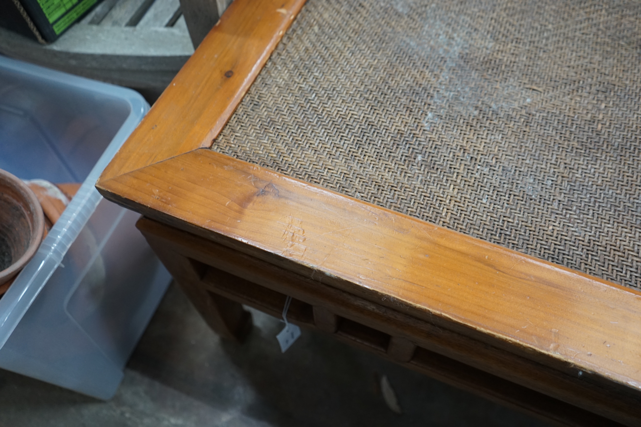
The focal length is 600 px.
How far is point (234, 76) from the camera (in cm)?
64.2
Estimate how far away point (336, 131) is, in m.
0.615
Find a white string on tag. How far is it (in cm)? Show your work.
Location: (288, 329)
Edges: (286, 351), (288, 296)
Size in the image = √((288 - 286)² + (351 - 296)²) = 55 px
Real size ≈ 7.0 cm
Depth = focal length · real size / size in the image = 600 · 7.0 / 55 = 76.4 cm
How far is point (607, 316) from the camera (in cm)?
51.7
